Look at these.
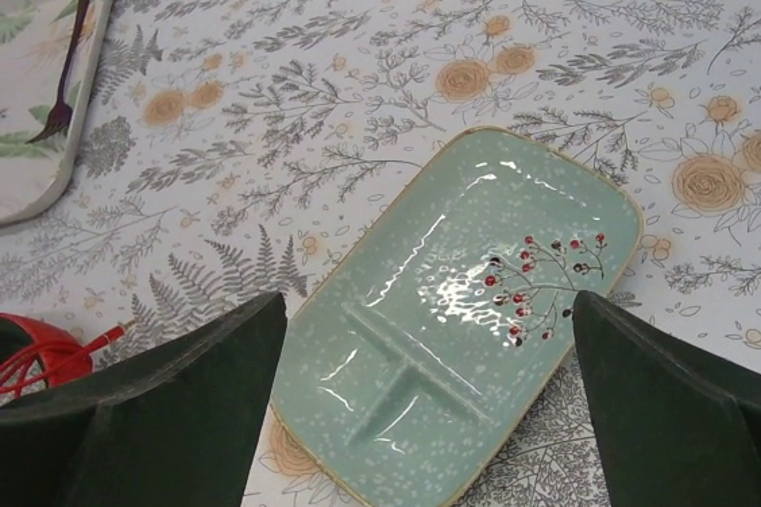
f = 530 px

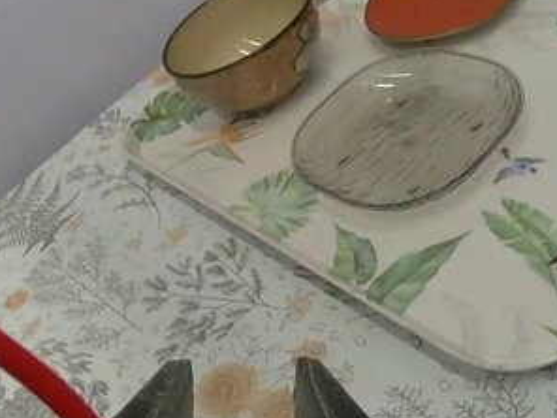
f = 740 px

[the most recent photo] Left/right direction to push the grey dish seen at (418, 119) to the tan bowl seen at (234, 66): left.
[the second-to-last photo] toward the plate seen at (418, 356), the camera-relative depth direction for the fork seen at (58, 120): closer
